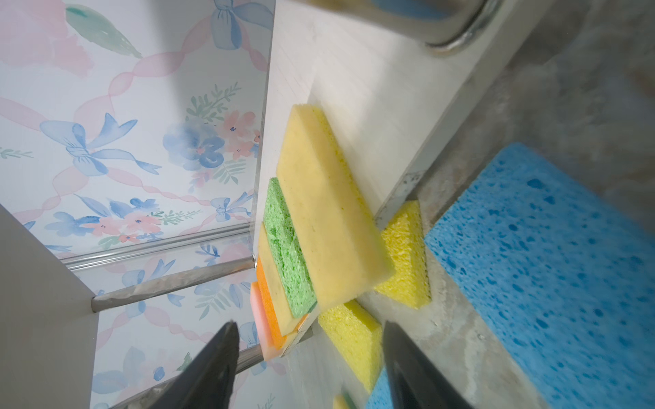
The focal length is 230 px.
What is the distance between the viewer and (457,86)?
0.084 metres

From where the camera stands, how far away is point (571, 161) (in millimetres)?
104

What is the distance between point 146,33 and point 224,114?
181 mm

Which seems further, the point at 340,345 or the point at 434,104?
the point at 340,345

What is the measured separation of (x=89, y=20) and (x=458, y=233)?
52.4 cm

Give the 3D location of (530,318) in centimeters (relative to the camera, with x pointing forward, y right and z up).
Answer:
(11.5, 10.9, -5.3)

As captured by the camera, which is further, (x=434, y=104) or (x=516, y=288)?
(x=516, y=288)

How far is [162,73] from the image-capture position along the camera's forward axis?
414 millimetres

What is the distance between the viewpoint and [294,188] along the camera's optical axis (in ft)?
0.588

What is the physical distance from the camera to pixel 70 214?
58.5 cm

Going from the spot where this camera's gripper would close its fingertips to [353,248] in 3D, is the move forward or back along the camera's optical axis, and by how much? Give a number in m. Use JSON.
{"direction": "forward", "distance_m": 0.028}

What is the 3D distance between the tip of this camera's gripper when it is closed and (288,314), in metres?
0.165

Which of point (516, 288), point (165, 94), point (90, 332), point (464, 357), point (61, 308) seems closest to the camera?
point (516, 288)

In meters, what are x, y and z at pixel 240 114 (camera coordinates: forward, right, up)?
(0.533, -0.169, 0.197)

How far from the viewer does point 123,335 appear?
0.656 meters

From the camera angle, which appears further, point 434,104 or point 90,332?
point 90,332

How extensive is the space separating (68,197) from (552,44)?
2.708 feet

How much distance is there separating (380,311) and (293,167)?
0.172 metres

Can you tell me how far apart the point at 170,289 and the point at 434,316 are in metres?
0.435

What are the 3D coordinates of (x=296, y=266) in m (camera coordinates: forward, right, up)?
(0.201, -0.015, -0.050)

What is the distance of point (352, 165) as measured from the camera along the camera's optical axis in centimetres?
14.6

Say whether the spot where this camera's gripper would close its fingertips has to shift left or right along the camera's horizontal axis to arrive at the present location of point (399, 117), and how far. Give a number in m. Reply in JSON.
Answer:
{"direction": "right", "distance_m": 0.040}

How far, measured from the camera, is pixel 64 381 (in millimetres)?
286

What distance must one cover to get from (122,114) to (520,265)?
614mm

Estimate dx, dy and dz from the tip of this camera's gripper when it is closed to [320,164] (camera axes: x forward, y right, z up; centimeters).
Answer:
(4.8, 0.4, 7.4)

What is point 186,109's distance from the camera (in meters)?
0.482

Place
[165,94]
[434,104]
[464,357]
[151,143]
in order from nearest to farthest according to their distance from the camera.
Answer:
[434,104] → [464,357] → [165,94] → [151,143]
